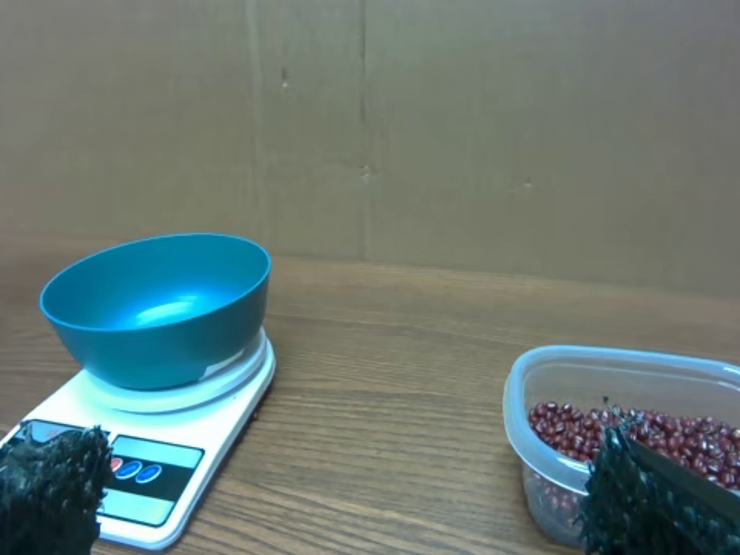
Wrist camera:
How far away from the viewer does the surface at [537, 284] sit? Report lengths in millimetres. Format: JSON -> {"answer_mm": 589}
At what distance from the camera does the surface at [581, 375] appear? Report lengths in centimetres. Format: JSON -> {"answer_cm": 32.9}
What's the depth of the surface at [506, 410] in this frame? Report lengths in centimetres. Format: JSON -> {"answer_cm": 28.5}
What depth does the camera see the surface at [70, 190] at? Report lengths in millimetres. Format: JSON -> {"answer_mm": 735}
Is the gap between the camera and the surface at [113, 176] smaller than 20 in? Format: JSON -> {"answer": false}
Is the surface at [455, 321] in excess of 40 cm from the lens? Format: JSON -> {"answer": true}
